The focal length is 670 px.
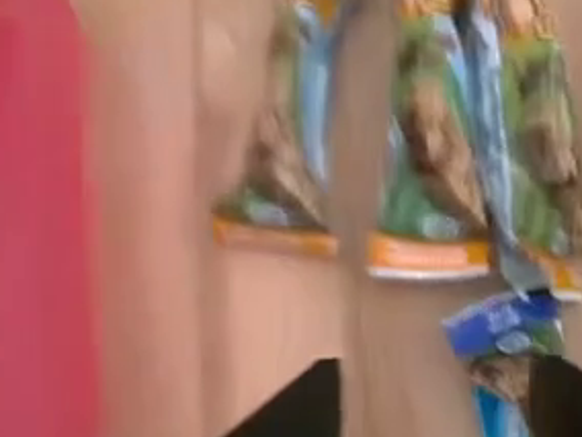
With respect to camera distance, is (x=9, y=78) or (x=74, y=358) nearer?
(x=74, y=358)

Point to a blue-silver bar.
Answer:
[513,401]

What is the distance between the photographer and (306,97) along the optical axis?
0.23 metres

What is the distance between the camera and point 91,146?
0.812 ft

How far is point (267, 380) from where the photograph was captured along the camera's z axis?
221 millimetres

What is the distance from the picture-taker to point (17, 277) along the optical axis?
23.5 centimetres

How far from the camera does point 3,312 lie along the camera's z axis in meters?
0.23

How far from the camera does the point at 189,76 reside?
9.96 inches

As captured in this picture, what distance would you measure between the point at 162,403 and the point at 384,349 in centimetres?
7.5

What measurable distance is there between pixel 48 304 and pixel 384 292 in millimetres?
113

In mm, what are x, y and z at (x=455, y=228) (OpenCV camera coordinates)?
(54, 3, 212)

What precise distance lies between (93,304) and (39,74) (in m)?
0.09

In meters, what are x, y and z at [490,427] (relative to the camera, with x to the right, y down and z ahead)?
(0.063, 0.065, 0.198)

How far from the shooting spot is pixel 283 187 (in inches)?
8.62

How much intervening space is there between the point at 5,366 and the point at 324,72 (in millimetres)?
146

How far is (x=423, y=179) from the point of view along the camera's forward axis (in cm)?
21.7

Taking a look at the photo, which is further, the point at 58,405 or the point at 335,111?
the point at 335,111
